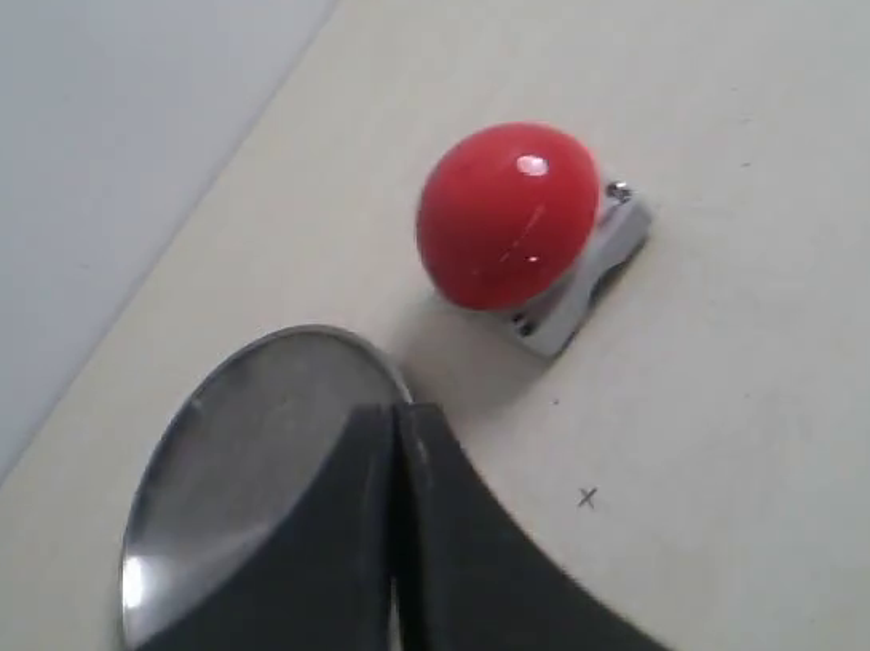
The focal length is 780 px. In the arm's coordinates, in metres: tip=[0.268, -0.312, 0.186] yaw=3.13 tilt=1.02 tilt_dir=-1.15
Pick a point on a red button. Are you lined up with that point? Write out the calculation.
Red button: at (508, 211)
Spot straight below the gripper: (740, 604)
Error right in the image ≈ -0.047 m
Error up in the image ≈ 0.143 m
Image right, in the arm's axes = (cos(yaw), sin(yaw)) = (cos(3.13), sin(3.13)) = (-1.000, 0.012)
Image up, in the arm's axes = (-sin(yaw), cos(yaw)) = (-0.012, -1.000)
Move = error right × image right + error up × image up = -0.047 × (-1.000, 0.012) + 0.143 × (-0.012, -1.000) = (0.045, -0.144) m
New position = tip + move = (0.268, -0.312) + (0.045, -0.144) = (0.313, -0.456) m
Length of the move = √(0.045² + (-0.144)²) = 0.151 m
Lined up (within 0.02 m)? 0.151 ≥ 0.02, so no
